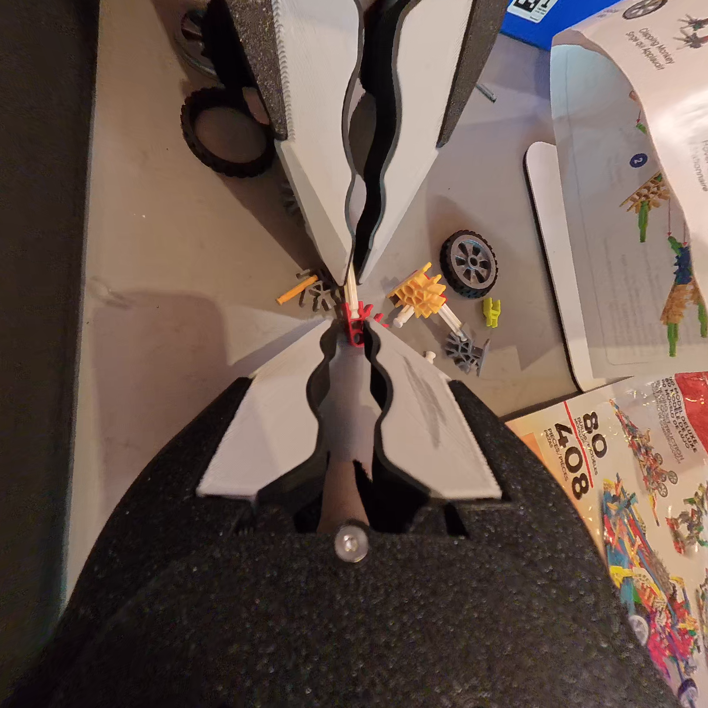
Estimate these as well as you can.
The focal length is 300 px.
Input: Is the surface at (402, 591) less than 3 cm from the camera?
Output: no
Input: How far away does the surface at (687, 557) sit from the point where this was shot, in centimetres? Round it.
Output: 23 cm
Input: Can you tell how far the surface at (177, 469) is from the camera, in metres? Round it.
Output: 0.07 m
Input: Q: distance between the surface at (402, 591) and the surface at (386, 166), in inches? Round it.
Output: 5 in
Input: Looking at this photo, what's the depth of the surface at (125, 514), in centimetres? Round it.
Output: 6 cm
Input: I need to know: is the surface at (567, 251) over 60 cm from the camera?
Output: no
